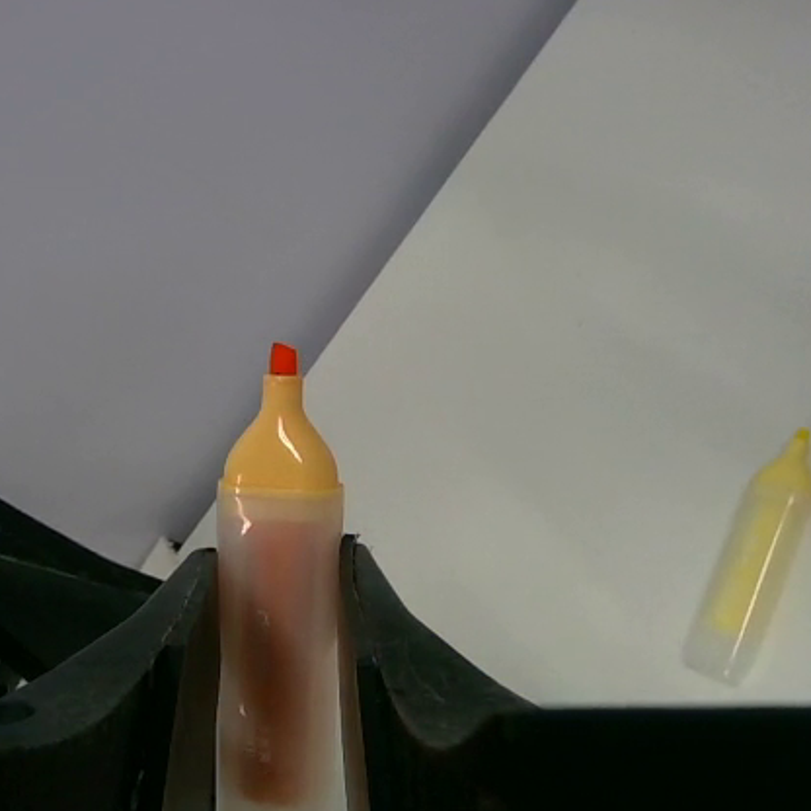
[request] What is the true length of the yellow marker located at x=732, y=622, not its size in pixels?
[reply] 103 mm.
